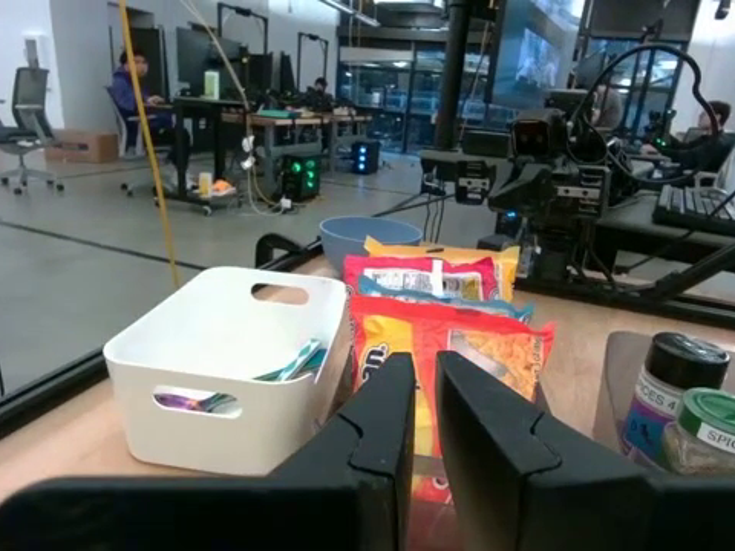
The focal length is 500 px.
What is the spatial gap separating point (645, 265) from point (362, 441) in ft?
3.445

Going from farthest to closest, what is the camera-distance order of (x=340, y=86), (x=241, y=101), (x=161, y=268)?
(x=340, y=86) → (x=241, y=101) → (x=161, y=268)

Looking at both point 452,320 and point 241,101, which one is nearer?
point 452,320

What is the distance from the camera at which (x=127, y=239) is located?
3.653 meters

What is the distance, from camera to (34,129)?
491.7cm

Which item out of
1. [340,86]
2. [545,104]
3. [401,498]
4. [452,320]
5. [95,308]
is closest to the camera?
[401,498]

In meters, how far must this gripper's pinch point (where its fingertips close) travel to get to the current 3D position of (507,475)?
0.047

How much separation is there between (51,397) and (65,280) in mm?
2878

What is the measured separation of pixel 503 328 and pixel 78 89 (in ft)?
20.337

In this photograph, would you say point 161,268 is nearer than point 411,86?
Yes

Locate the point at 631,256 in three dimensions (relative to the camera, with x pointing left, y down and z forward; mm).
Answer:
(-532, -39, 987)

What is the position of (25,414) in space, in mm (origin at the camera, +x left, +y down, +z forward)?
(257, 104, 372)

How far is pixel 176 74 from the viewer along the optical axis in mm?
4571

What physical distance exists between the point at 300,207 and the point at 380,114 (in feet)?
3.965

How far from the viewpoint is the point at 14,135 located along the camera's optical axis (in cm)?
489.0

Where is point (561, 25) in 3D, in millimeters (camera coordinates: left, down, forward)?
(-540, -697, 1371)

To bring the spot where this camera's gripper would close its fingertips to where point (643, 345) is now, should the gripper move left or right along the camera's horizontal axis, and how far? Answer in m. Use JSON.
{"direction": "right", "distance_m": 0.219}

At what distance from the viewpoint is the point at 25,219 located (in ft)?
12.875

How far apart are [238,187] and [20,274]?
7.234 feet

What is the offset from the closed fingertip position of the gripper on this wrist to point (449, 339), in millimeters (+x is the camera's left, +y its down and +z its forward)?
(-38, 18, 188)

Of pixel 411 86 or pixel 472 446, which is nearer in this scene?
pixel 472 446

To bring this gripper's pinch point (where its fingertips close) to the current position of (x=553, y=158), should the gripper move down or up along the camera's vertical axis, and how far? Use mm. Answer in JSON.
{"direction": "up", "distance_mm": 158}

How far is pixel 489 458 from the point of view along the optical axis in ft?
0.230

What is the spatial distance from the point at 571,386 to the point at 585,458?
0.463 metres

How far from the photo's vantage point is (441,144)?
1.224 meters

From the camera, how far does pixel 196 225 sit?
4.084 m

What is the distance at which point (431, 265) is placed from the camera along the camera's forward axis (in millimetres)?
388
